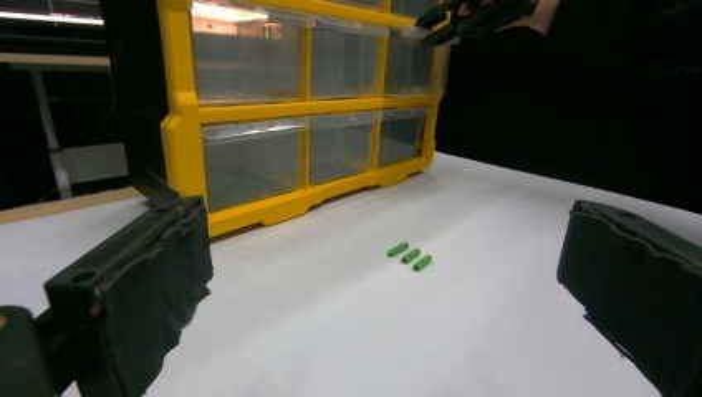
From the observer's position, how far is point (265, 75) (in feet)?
1.08

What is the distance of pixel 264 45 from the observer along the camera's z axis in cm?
32.0

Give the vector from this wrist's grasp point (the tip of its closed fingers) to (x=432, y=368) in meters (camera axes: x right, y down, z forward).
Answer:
(0.039, 0.093, 0.099)

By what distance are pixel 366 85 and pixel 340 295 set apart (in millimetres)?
268

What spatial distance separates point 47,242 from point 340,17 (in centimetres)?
34.3

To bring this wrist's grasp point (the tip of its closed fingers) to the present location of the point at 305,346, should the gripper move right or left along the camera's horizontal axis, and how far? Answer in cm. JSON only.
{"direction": "left", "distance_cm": 3.8}

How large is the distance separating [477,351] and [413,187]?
0.30 m

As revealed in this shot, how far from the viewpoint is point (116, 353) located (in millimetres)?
62

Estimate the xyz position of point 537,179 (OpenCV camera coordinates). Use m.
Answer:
(0.299, -0.032, 0.575)

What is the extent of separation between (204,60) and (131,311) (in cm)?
26.8

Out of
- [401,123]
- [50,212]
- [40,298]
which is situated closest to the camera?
[40,298]

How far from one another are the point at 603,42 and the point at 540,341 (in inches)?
14.83

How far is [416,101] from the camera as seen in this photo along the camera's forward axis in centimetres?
50.9

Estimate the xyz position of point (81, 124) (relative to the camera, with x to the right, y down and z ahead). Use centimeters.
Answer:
(-134.3, -37.1, 177.8)

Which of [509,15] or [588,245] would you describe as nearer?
[588,245]

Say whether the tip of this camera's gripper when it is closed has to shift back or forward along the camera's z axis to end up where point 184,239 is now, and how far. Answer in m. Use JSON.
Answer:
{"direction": "back", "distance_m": 0.030}

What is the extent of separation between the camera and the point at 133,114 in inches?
13.38

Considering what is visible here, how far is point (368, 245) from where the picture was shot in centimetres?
34.6

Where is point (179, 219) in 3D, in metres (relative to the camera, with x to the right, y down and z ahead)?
(-0.040, 0.005, 0.084)

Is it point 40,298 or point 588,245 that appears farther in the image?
point 40,298

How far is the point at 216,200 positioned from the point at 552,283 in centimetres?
30.5

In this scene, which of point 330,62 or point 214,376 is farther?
point 330,62

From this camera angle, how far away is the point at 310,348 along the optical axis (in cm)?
22.0

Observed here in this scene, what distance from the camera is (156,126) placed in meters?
0.30

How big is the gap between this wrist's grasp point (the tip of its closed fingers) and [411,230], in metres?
0.27

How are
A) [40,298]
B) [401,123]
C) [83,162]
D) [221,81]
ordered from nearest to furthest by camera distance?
1. [40,298]
2. [221,81]
3. [401,123]
4. [83,162]

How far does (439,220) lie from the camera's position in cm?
40.8
